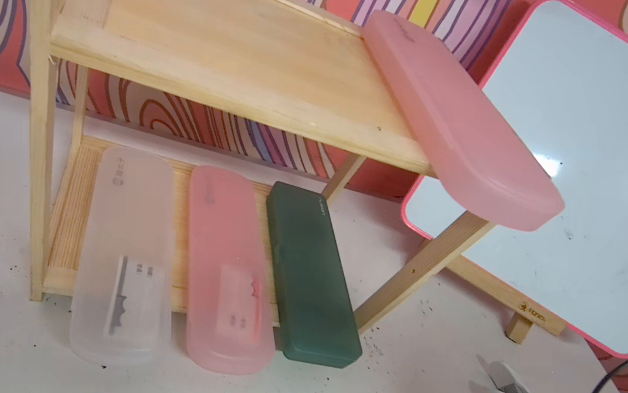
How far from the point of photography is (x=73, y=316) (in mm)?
248

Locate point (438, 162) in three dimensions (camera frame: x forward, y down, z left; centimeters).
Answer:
(25.7, -1.7, -6.8)

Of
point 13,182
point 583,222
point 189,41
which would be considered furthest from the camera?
point 583,222

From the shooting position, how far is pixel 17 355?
24.0cm

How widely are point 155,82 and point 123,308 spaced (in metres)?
0.17

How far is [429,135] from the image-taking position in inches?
10.50

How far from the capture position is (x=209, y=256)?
0.35m

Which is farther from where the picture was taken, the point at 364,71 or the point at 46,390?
the point at 364,71

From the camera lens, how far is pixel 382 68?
0.34 metres

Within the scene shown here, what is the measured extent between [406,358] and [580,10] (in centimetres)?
40.4

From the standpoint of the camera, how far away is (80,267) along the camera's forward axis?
0.27 metres

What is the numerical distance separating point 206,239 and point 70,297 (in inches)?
5.15

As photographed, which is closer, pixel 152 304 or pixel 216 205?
pixel 152 304

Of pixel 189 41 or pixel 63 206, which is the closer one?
pixel 189 41

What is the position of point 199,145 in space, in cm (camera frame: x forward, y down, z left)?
(54.5, -6.8, 16.4)

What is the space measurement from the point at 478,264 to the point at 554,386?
17.8 centimetres

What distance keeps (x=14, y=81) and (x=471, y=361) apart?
638mm

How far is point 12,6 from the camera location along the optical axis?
381mm

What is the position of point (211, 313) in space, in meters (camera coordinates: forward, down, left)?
(0.312, 0.092, 0.086)

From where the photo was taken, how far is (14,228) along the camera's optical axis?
0.989 feet

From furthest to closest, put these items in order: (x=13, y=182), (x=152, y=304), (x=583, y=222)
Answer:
(x=583, y=222), (x=13, y=182), (x=152, y=304)

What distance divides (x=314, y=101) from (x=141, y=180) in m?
0.21

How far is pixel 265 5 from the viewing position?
315mm
